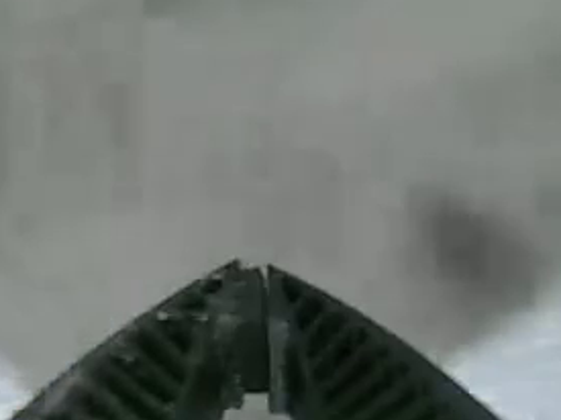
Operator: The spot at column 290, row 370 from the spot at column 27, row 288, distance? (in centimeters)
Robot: Approximately 8.9 centimeters
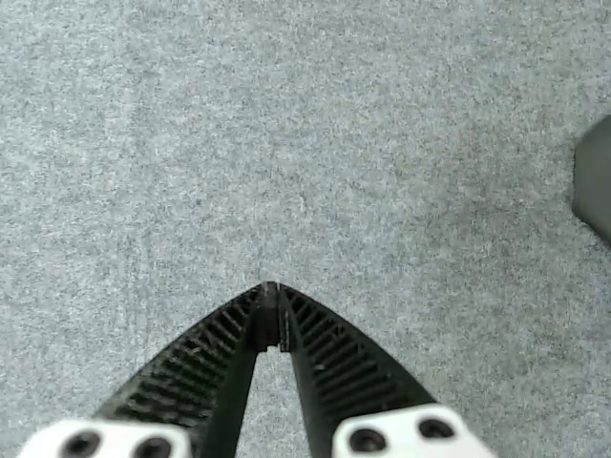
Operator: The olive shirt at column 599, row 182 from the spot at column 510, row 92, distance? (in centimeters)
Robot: Approximately 9.1 centimeters
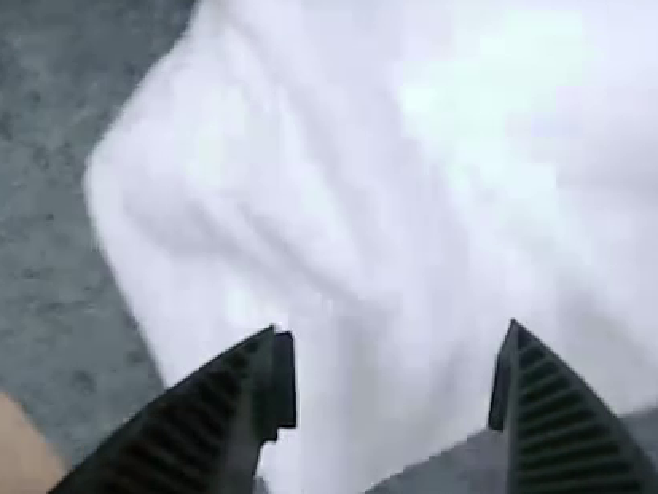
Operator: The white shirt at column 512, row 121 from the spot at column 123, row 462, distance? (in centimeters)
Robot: Approximately 10.2 centimeters
